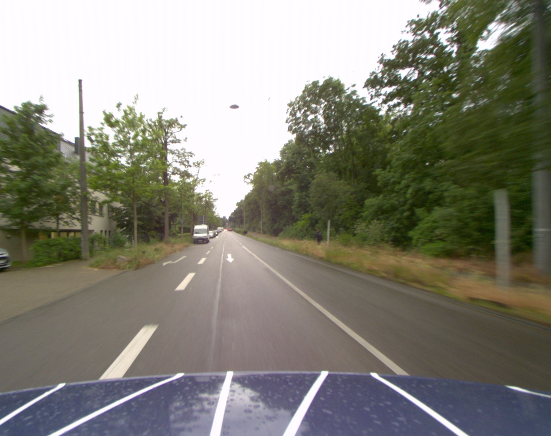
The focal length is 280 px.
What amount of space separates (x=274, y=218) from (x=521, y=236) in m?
48.5

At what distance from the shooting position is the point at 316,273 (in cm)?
1128

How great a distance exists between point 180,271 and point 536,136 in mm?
10793

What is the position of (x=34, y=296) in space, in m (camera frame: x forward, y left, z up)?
(6.84, 6.84, -2.21)

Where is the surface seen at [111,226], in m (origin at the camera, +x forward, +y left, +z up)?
(29.31, 18.78, -0.97)

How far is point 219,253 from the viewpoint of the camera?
64.0 ft

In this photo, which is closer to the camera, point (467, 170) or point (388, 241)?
point (467, 170)

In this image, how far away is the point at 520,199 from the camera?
45.9 ft

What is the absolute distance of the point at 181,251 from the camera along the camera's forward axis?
23.3 m

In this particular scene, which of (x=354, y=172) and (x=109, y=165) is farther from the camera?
(x=354, y=172)

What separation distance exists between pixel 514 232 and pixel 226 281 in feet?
38.4

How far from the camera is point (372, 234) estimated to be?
74.1 feet

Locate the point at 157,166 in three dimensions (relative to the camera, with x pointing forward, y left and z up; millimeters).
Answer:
(15590, 6930, 2991)

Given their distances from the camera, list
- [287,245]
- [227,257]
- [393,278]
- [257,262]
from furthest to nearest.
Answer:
[287,245]
[227,257]
[257,262]
[393,278]

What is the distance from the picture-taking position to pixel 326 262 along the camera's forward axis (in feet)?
48.1

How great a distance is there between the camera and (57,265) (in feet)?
41.8

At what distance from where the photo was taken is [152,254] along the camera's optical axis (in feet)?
51.9

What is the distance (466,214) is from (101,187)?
61.3 ft

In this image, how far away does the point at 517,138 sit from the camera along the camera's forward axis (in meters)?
5.78

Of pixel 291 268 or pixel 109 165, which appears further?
pixel 109 165

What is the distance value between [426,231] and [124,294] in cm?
1716

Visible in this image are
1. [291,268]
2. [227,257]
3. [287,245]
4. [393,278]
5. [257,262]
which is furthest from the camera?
[287,245]

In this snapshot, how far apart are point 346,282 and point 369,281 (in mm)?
810
